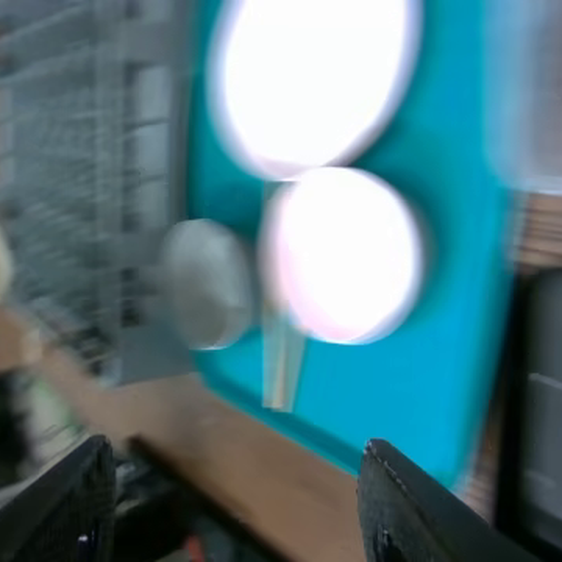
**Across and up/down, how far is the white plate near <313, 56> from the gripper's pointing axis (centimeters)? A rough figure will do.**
Right by 6 centimeters / up by 7 centimeters.

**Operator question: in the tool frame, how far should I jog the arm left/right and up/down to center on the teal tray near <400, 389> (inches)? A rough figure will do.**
Right by 5 inches / down by 6 inches.

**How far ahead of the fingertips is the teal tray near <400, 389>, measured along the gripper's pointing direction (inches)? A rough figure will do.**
9 inches.

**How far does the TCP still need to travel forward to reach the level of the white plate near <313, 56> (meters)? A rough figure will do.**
0.35 meters.

